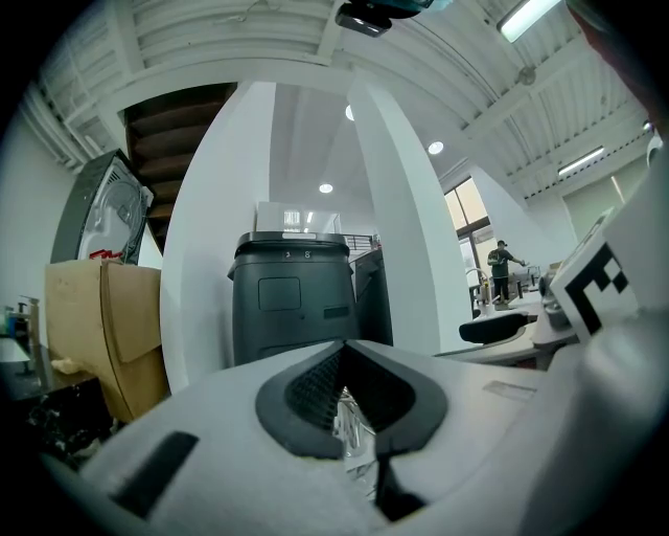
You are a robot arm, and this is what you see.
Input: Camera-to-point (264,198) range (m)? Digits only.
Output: 2.24
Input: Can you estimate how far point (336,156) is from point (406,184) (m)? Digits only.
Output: 5.06
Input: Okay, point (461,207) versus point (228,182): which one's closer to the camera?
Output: point (228,182)
